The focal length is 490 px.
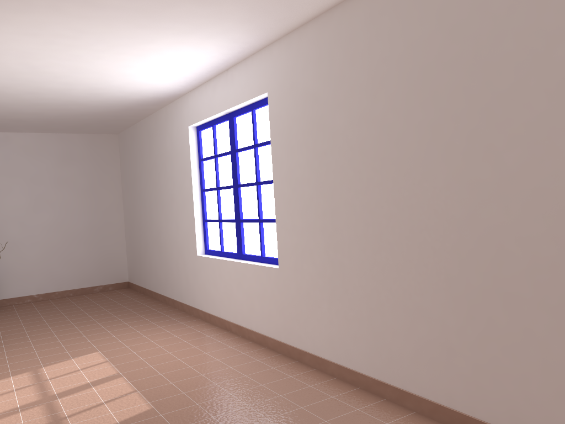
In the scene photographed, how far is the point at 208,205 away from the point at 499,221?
147 inches

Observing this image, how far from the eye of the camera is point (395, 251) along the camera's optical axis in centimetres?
287

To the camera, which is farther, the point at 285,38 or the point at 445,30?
the point at 285,38

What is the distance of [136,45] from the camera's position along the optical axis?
3.70 meters

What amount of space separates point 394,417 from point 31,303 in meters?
6.07

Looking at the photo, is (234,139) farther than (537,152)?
Yes

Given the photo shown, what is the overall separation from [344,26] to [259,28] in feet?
2.24

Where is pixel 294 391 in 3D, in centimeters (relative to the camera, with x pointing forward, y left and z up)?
(322, -8, -118)

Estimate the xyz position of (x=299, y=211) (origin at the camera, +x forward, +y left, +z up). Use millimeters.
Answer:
(3686, -131, 6)

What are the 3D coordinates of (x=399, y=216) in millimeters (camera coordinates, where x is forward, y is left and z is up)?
(2828, -678, -24)

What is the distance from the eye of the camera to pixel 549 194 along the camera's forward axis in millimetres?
2088

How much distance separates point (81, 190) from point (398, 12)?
6.23 m

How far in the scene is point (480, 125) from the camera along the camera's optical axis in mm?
2346

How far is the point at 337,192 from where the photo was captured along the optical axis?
10.8 ft

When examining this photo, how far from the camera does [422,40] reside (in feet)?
8.54

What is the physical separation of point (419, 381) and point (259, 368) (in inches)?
53.0

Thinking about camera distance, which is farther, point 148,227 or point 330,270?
point 148,227

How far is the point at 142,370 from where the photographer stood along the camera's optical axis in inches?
151

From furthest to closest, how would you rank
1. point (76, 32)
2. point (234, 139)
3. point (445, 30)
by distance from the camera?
point (234, 139)
point (76, 32)
point (445, 30)

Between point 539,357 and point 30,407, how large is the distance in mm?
3069

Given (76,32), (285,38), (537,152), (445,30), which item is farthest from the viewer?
(285,38)

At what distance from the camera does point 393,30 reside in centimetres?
278

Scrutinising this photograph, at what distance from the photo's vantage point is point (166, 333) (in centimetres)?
493
